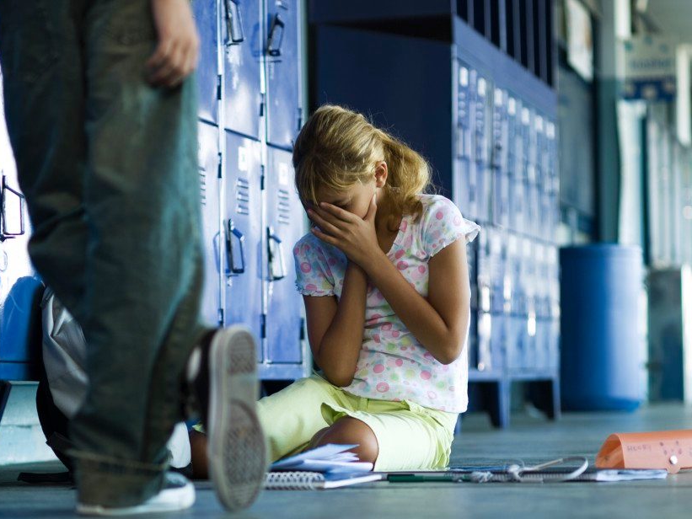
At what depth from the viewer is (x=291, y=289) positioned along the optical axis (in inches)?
175

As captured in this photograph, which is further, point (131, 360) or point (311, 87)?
point (311, 87)

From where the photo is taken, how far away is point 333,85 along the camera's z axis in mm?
5841

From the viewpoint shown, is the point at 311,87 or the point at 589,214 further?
the point at 589,214

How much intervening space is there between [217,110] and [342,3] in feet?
6.79

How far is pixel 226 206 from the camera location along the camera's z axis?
4013 mm

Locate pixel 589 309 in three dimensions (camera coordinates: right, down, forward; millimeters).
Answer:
(1642, 338, 8859)

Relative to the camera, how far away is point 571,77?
10325mm

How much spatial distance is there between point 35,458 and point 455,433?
6.68 ft

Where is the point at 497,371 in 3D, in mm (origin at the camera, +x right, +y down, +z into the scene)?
(746, 550, 6448)

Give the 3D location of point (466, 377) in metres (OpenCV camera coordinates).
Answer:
(0.29, 0.28, 3.11)

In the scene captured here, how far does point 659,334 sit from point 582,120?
78.5 inches

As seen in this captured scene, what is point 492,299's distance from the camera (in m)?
6.47

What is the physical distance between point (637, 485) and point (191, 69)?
124cm

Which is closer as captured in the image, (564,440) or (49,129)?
(49,129)

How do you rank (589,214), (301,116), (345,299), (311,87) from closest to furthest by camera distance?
1. (345,299)
2. (301,116)
3. (311,87)
4. (589,214)

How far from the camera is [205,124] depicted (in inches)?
152

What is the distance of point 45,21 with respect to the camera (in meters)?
2.06

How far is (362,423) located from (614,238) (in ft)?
28.2

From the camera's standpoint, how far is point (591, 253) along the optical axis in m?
8.87

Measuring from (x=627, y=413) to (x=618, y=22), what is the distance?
13.3 feet

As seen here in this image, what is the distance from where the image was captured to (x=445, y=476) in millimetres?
2720

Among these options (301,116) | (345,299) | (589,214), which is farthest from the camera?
(589,214)
